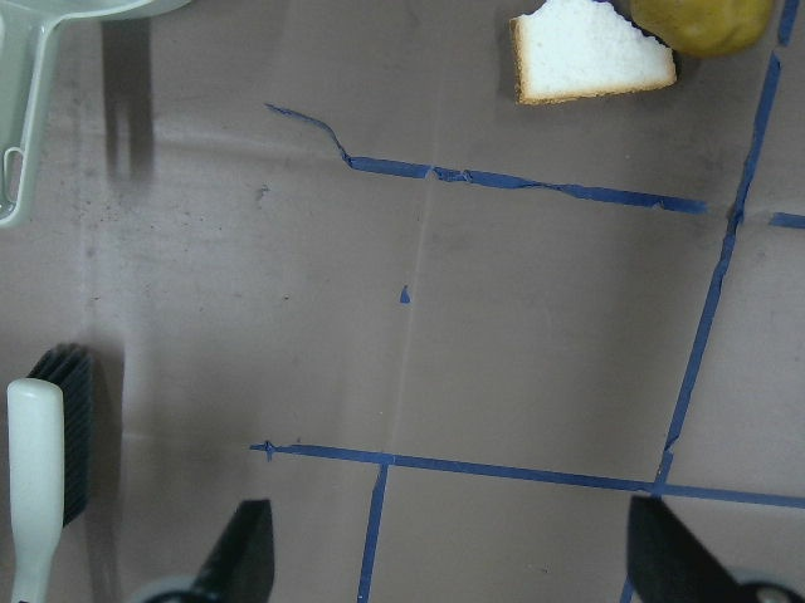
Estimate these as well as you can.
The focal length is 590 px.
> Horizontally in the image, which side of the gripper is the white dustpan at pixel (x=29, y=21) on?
left
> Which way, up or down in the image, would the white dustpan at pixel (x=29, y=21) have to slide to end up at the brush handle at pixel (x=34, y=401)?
down
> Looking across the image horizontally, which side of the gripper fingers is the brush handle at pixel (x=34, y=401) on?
left
